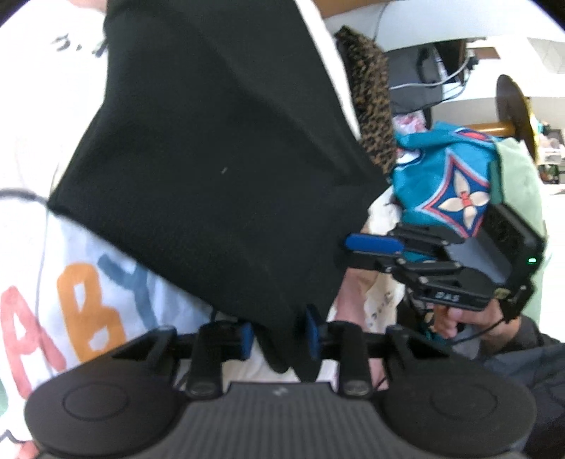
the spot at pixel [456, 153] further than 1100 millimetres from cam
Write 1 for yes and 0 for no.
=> 0
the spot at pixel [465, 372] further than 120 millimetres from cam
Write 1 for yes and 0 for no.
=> 0
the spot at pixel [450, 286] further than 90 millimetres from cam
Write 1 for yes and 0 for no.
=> 1
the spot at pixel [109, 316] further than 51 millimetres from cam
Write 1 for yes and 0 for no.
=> 1
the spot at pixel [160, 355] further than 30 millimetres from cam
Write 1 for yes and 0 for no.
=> 1
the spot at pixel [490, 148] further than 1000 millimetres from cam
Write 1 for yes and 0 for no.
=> 0
